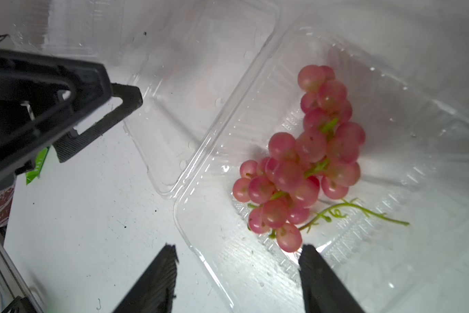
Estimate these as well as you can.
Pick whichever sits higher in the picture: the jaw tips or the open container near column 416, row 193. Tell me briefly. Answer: The open container near column 416, row 193 is higher in the picture.
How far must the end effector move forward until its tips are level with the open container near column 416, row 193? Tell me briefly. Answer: Close to 55 mm.
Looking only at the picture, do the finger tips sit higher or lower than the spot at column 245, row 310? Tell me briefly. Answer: In the picture, the finger tips appear higher than the spot at column 245, row 310.
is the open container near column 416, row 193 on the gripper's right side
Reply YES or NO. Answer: YES
